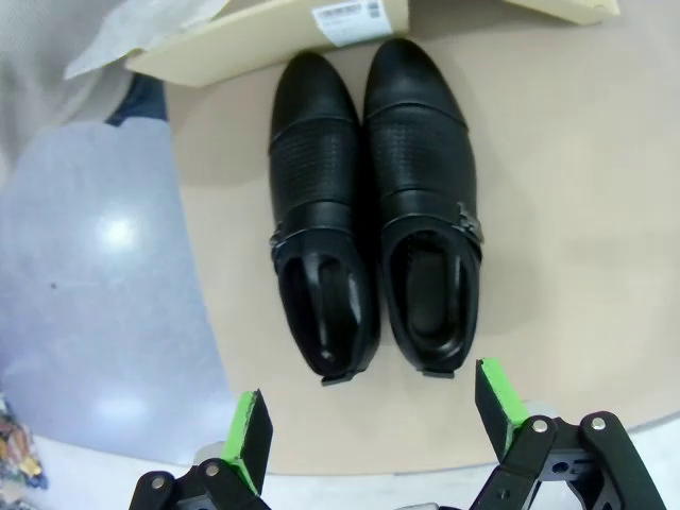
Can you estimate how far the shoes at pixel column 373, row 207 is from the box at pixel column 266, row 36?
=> 16.1 centimeters
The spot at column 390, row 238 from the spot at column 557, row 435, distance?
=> 19.2 centimeters
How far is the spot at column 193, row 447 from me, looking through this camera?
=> 167.2 centimeters
